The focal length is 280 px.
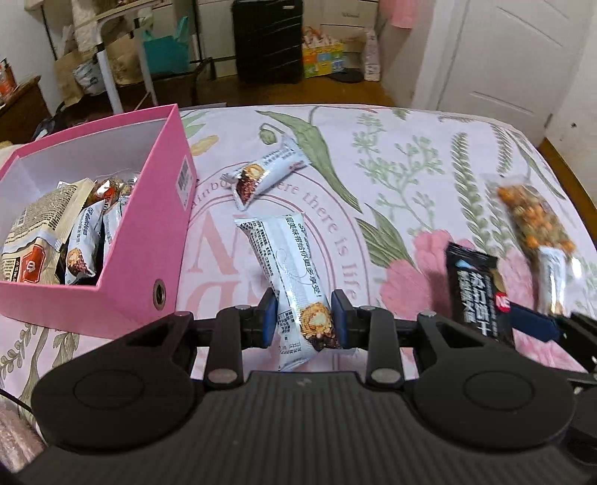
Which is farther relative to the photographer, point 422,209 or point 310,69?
point 310,69

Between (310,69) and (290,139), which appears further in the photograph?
(310,69)

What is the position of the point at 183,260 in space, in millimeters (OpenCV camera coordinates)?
(-117, 29, 257)

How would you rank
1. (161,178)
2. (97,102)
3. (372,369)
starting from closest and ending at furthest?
(372,369) < (161,178) < (97,102)

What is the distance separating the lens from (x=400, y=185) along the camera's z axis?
31.8 cm

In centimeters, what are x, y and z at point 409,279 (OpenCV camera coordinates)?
(10.0, 4.5, 24.3)

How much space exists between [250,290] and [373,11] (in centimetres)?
177.6

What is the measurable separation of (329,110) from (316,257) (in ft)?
0.97

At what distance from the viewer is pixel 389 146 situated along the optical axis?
0.37 m

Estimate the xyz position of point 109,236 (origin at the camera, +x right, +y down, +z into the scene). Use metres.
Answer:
(-0.169, 0.005, 0.202)

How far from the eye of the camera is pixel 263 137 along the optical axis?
373 millimetres

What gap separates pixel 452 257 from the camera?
0.619ft

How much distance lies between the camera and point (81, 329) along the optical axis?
0.18 m

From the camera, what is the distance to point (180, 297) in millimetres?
235

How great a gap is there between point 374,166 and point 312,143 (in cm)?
9.1

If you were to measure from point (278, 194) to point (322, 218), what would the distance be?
0.06 m

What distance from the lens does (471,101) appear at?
1.10 metres

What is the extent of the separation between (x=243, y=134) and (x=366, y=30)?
150.1 centimetres

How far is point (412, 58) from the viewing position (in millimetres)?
1061

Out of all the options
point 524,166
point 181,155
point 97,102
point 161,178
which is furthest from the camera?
point 97,102

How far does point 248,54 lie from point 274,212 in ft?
4.40

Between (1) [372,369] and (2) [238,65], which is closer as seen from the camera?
(1) [372,369]

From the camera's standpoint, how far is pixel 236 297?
237mm
